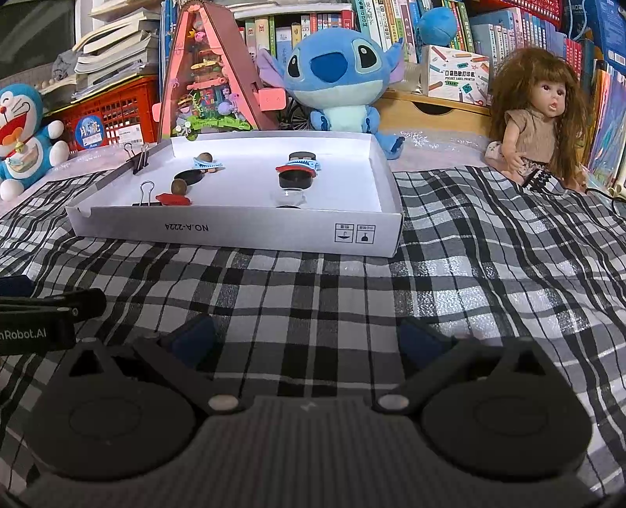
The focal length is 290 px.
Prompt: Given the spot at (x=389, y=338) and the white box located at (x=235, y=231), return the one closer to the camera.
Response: spot at (x=389, y=338)

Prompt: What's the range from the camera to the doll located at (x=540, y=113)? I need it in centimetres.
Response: 30.1

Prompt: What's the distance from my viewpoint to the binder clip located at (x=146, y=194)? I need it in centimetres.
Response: 27.9

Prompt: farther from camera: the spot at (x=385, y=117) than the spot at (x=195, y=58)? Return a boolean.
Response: true

